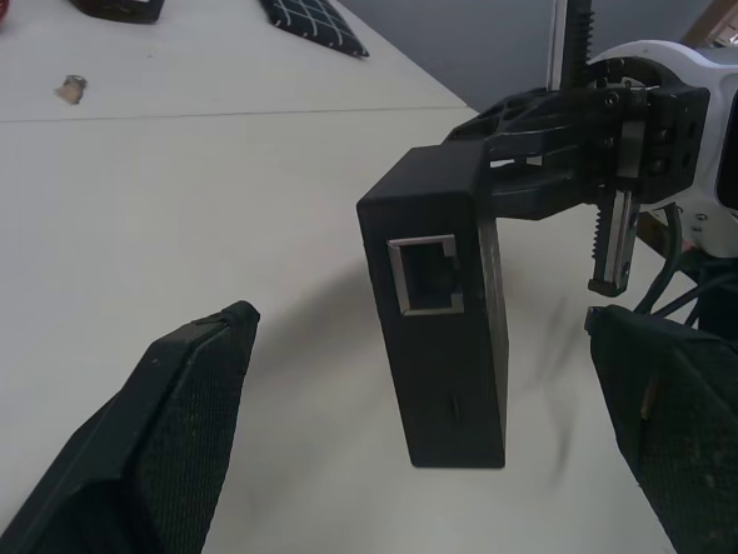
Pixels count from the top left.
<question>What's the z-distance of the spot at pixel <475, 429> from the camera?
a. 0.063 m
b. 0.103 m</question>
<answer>b</answer>
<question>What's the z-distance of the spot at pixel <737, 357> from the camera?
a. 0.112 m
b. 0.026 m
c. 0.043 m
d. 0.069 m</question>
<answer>d</answer>
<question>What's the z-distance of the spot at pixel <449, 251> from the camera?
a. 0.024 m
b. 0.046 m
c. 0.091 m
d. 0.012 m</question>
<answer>c</answer>
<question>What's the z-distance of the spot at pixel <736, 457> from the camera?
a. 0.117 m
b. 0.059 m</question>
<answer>b</answer>
